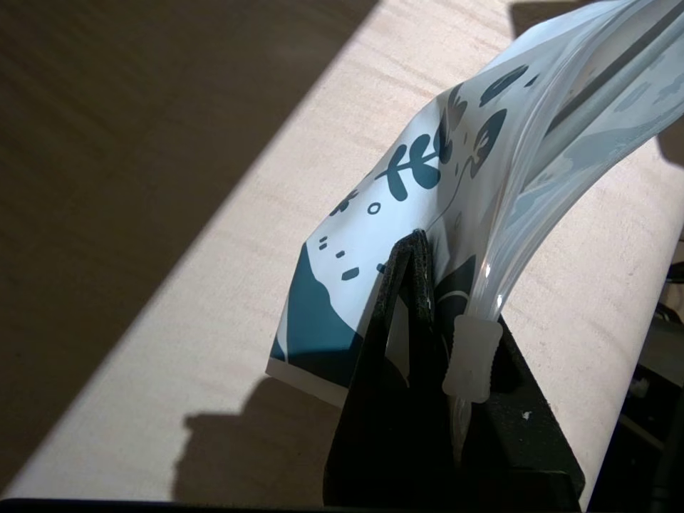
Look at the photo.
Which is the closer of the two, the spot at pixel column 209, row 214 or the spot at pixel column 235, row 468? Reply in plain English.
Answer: Of the spot at pixel column 209, row 214 and the spot at pixel column 235, row 468, the lower depth value goes to the spot at pixel column 235, row 468.
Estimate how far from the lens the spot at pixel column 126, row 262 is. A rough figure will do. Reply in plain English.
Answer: The spot at pixel column 126, row 262 appears at a camera distance of 194 mm.
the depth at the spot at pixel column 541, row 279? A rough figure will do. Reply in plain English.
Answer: The depth of the spot at pixel column 541, row 279 is 207 mm.
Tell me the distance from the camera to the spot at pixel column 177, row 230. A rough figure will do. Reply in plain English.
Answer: The spot at pixel column 177, row 230 sits 201 mm from the camera.
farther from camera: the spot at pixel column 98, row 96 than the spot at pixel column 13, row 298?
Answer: yes
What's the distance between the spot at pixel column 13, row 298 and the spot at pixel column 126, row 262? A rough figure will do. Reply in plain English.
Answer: From the spot at pixel column 13, row 298 to the spot at pixel column 126, row 262 it is 40 mm.
